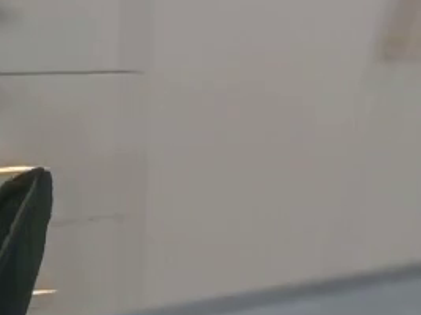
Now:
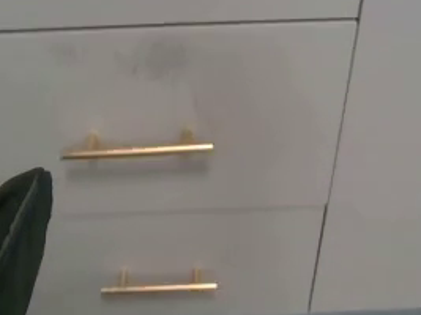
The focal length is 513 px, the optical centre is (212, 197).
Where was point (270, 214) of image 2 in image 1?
[83, 224]
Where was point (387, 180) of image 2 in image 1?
[170, 190]
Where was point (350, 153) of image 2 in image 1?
[140, 170]
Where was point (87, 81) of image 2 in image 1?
out of view
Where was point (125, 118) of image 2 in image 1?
out of view
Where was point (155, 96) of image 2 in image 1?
out of view
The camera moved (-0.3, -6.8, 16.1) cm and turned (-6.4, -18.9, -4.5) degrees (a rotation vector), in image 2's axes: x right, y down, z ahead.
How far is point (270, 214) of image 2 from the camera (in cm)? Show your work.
Match in image 1: (83, 224)
Lens distortion: small
With the camera's turn undone = (83, 224) rotated by (6.4, 18.9, 4.5) degrees = (255, 163)
Parallax in y = 163 - 214 = -51 px
Pixels from centre = 163 - 197 = -34 px
Depth = (focal length * move down - pixels from centre * move ahead) / parallax = (513 * (-6.8) - (-34) * 16.1) / (-51) = (-3488.4 - (-547.4)) / (-51) = -2941 / (-51) = 57.7 cm
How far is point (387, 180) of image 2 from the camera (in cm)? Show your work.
Match in image 1: (170, 190)
Lens distortion: small
With the camera's turn undone = (170, 190) rotated by (6.4, 18.9, 4.5) degrees = (345, 134)
Parallax in y = 134 - 180 = -46 px
Pixels from centre = 134 - 197 = -63 px
Depth = (focal length * move down - pixels from centre * move ahead) / parallax = (513 * (-6.8) - (-63) * 16.1) / (-46) = (-3488.4 - (-1014.3)) / (-46) = -2474.1 / (-46) = 53.8 cm
